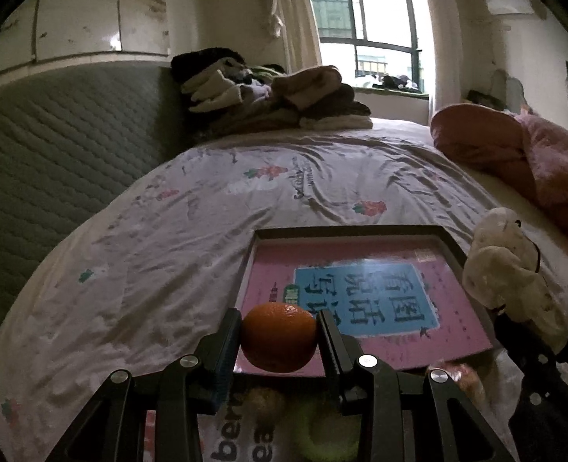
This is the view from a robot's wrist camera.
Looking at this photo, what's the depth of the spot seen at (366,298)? 25.8cm
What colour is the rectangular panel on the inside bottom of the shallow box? The rectangular panel is blue.
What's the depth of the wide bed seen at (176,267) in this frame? 32.9cm
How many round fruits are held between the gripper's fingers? One
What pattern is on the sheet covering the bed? The sheet has scattered flowers printed on a pale background.
